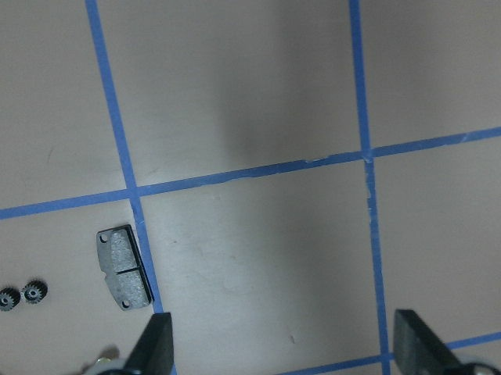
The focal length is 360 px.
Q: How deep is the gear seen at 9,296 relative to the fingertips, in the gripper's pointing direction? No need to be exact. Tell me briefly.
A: Still 0.20 m.
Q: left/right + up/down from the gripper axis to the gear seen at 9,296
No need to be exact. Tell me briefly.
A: It's 0.26 m left and 0.08 m down.
